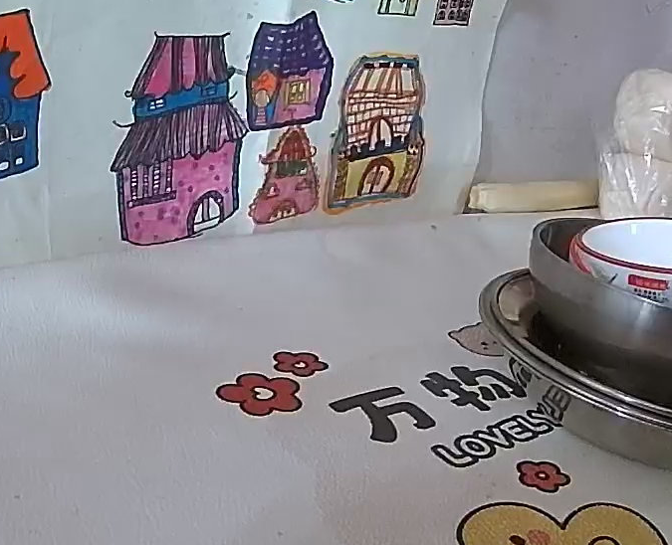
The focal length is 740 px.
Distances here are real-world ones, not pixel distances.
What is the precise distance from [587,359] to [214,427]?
0.482 feet

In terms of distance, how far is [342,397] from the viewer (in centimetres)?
28.3

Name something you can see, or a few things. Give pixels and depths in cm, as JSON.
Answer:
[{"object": "wall", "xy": [553, 51], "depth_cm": 57.4}, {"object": "steel bowl", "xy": [664, 341], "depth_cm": 25.8}]

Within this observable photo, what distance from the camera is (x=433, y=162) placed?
518 millimetres

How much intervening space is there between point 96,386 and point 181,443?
4.8 centimetres

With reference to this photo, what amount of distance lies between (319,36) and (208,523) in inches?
12.01

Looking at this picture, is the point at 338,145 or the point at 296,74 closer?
the point at 296,74

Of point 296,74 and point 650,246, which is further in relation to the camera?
point 296,74

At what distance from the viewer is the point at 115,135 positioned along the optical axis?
361 millimetres

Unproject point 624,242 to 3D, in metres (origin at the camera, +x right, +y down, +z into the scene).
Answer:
(0.129, -0.016, 0.319)

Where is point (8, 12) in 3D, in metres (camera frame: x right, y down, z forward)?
(-0.148, -0.122, 0.302)

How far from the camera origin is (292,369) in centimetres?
30.1

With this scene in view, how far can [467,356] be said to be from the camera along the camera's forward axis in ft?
1.09

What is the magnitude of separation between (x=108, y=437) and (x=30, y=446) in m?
0.03

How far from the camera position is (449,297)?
1.285ft

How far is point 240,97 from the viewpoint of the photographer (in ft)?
1.32

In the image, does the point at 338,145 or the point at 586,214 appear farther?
the point at 586,214

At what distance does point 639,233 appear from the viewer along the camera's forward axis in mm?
327
